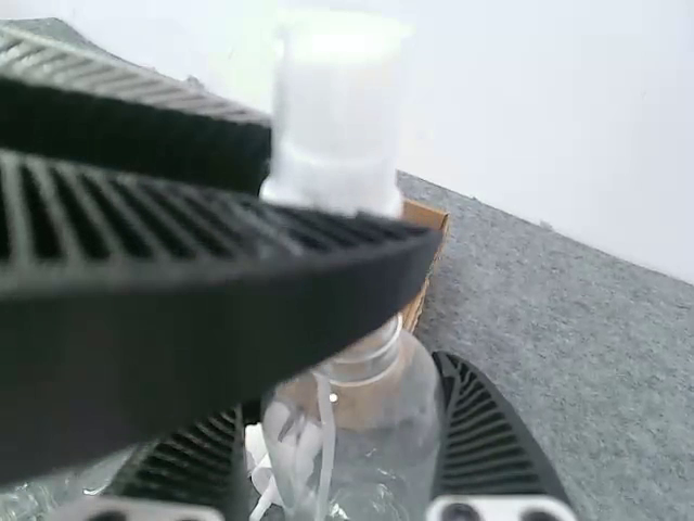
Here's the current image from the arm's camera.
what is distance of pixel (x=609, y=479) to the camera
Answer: 265 mm, roughly.
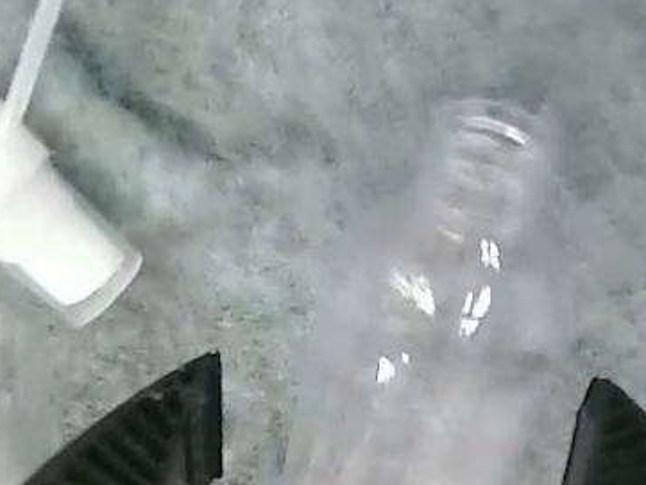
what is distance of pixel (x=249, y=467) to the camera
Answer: 187 mm, roughly.
